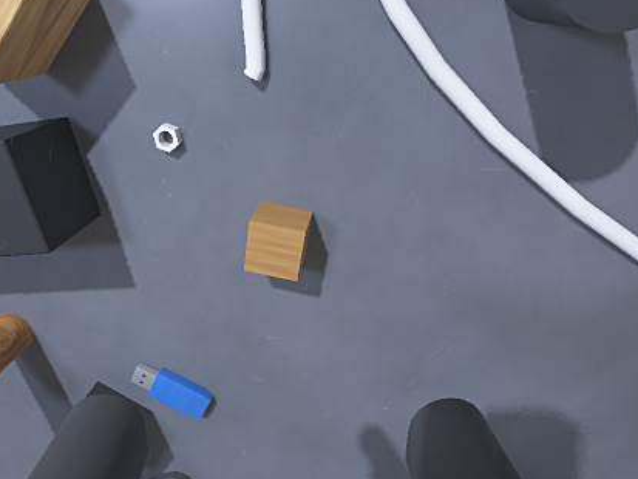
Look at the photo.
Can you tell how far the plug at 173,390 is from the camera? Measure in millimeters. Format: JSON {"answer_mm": 261}
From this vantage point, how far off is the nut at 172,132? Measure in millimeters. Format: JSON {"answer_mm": 206}
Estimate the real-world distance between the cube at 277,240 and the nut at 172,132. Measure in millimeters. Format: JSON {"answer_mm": 62}
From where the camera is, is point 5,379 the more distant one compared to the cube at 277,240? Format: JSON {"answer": true}
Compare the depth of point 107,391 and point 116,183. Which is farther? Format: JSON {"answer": "point 107,391"}
